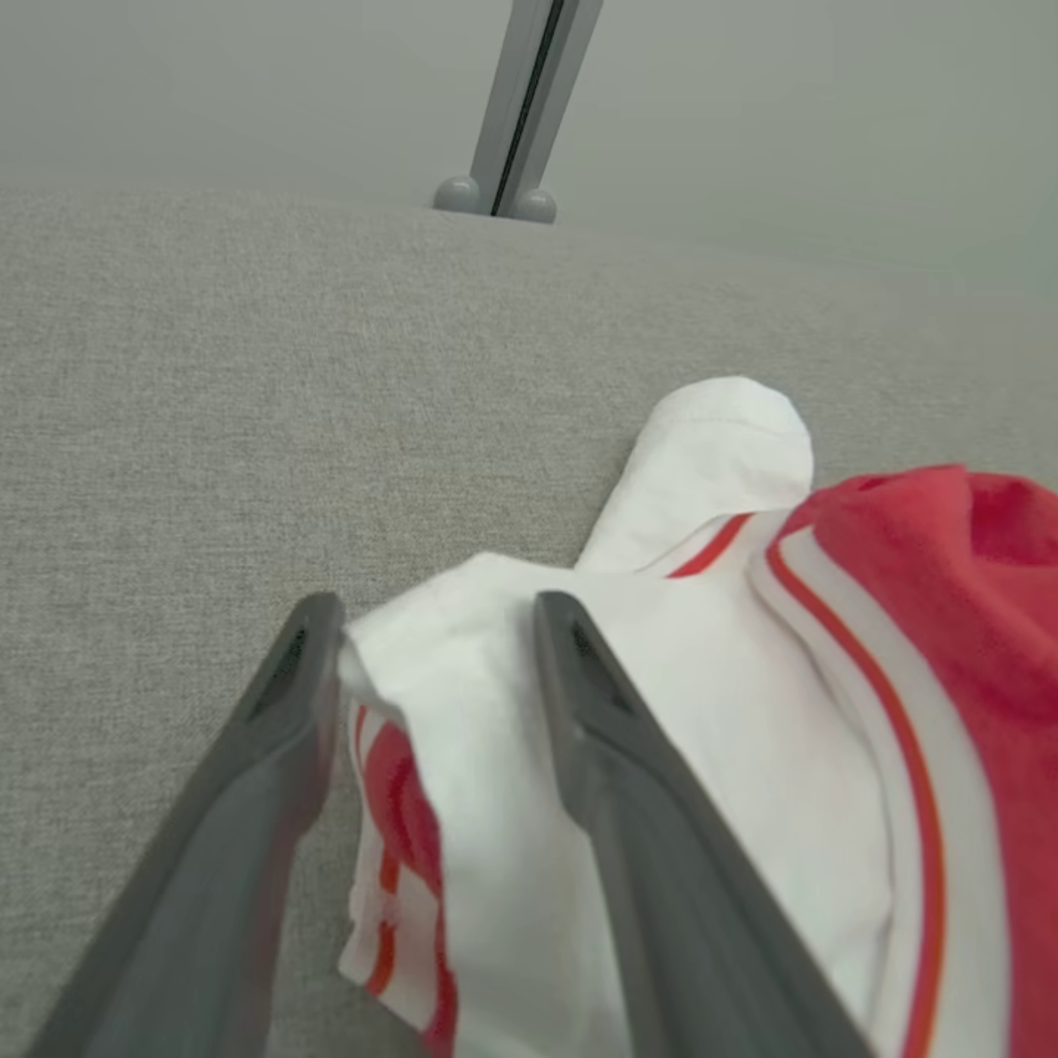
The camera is 14.4 cm above the table.
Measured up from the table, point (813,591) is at 5.1 cm.
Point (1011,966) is 4.2 cm above the table.
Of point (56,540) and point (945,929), point (56,540) is lower.
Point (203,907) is 7.2 cm above the table.
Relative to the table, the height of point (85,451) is 0.0 cm.
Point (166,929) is 7.3 cm above the table.
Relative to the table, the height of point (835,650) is 4.8 cm.
